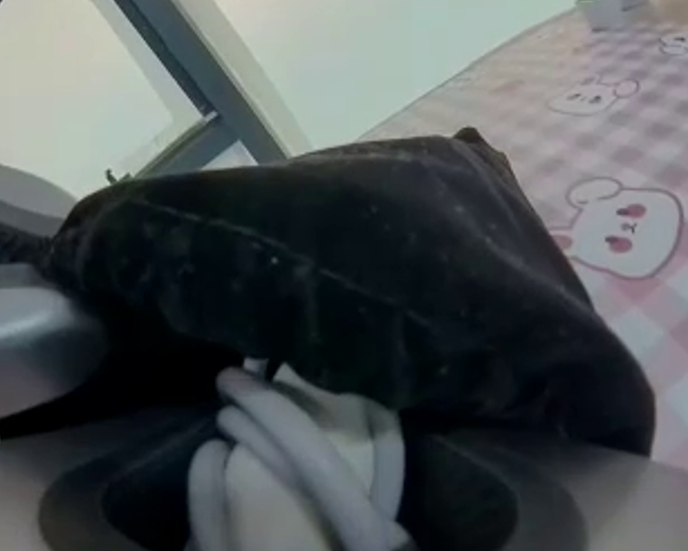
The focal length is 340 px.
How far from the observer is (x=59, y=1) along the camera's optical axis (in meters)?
0.556

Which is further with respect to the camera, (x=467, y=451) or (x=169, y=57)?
(x=169, y=57)

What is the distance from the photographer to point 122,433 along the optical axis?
0.061 metres

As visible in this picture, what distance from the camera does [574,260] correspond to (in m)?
0.176

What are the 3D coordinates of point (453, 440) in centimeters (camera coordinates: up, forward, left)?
(-3.6, 7.0, -2.4)

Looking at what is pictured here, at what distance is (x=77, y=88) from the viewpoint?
71.3cm

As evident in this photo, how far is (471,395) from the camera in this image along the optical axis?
0.222 ft

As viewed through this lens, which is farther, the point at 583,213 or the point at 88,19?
the point at 88,19

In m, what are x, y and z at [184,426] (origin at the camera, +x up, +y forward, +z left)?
(-0.036, 0.070, 0.036)

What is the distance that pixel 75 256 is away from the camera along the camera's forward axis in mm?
51

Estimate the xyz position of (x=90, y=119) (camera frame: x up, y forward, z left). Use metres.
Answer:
(0.448, 0.775, 0.748)

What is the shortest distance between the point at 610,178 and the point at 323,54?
84.8cm

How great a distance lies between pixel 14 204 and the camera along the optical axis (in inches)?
2.52

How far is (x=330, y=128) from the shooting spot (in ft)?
3.040

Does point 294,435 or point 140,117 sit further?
point 140,117

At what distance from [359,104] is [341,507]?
994mm

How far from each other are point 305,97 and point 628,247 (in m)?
0.898

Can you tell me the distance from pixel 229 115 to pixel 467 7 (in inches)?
29.58

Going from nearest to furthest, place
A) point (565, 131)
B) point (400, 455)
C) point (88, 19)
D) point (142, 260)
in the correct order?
point (142, 260) → point (400, 455) → point (565, 131) → point (88, 19)

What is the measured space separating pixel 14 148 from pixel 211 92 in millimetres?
734

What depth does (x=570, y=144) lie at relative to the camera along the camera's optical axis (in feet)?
0.790

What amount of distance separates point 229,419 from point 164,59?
0.933 metres

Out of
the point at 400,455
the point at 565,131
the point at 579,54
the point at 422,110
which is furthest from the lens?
the point at 422,110
